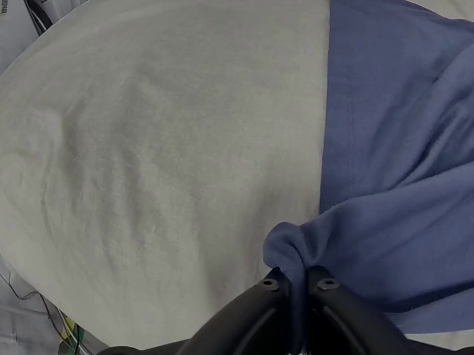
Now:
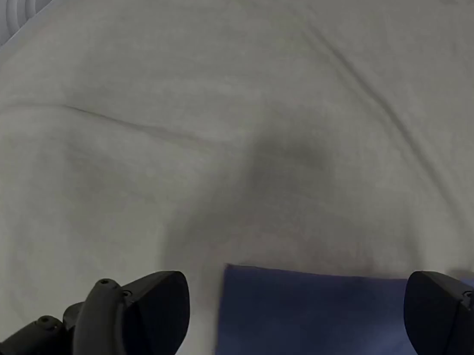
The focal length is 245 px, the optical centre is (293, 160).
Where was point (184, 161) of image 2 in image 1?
[275, 6]
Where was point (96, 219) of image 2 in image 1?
[227, 20]
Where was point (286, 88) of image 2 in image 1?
out of view
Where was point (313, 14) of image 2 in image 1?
out of view
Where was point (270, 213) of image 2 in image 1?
[318, 15]
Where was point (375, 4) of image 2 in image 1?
out of view
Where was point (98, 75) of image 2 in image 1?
out of view
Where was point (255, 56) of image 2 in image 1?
out of view
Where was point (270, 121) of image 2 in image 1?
[313, 0]
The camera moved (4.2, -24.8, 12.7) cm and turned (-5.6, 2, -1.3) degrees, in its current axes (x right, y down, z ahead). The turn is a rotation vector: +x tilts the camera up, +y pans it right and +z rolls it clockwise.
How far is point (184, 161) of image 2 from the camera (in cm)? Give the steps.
In image 1: (275, 6)
Lens distortion: too large to triangulate
Depth ≈ 15.1 cm
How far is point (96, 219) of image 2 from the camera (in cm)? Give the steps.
In image 1: (227, 20)
Lens distortion: too large to triangulate
Depth ≈ 12.5 cm
